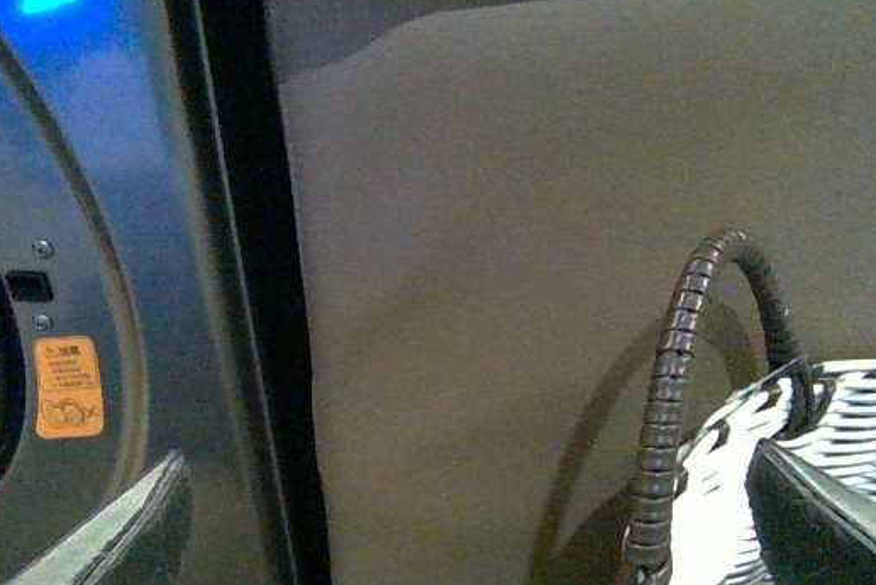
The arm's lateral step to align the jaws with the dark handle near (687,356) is 7.6 centimetres to the right.
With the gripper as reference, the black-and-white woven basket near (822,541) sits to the right.
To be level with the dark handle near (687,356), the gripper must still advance 8.8 centimetres.
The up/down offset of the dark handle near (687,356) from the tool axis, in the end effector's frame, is 4.0 centimetres down.
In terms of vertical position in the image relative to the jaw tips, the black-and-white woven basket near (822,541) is further down.
